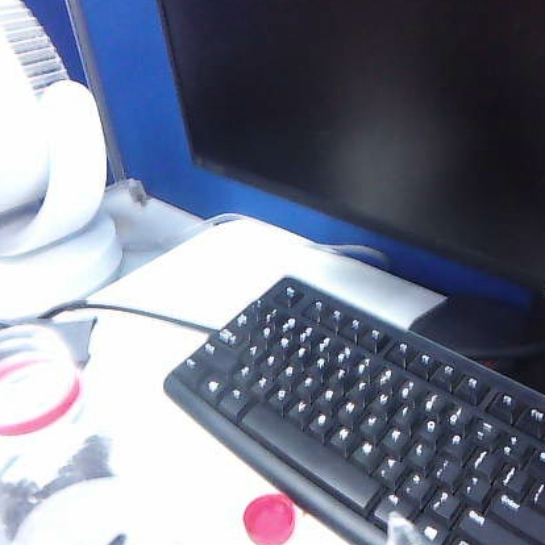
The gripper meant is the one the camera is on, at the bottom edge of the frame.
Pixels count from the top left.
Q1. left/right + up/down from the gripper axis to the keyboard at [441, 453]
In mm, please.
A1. 84 millimeters right and 197 millimeters down

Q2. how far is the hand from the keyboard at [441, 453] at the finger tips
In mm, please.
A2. 303 millimeters

